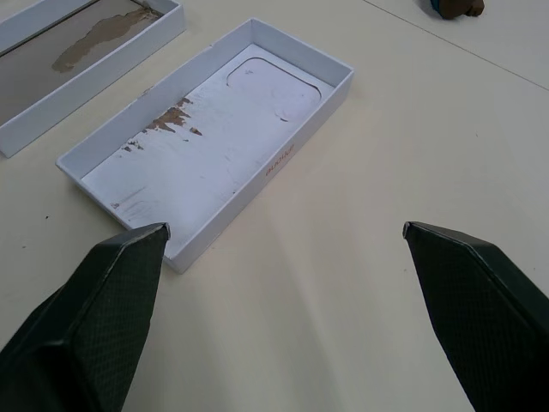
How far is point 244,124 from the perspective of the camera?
0.259 meters

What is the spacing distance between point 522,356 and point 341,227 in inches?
6.42

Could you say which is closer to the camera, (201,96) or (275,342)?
(275,342)

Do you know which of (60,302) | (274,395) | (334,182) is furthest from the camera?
(334,182)

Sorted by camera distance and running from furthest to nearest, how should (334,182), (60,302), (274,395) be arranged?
(334,182) > (274,395) > (60,302)

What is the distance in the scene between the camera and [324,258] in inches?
8.21

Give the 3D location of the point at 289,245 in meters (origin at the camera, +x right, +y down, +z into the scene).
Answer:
(0.011, 0.026, 0.213)

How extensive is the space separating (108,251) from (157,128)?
19.8 cm

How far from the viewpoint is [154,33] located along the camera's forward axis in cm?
28.0

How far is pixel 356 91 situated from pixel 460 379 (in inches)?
9.82

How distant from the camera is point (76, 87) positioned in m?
0.247

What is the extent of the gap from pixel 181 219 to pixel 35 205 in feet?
0.313

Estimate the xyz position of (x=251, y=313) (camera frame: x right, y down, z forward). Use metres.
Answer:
(-0.011, 0.062, 0.191)

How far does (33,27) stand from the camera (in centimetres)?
28.8

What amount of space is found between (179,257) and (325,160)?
125 millimetres

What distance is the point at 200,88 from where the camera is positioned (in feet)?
0.898

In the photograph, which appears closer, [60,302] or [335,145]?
[60,302]

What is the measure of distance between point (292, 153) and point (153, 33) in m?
0.159

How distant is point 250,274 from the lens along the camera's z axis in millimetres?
202

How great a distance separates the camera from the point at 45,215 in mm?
213

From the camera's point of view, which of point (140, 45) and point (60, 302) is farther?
point (140, 45)

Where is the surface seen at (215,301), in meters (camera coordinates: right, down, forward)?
(-0.032, 0.056, 0.192)

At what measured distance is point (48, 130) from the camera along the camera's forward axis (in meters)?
0.247
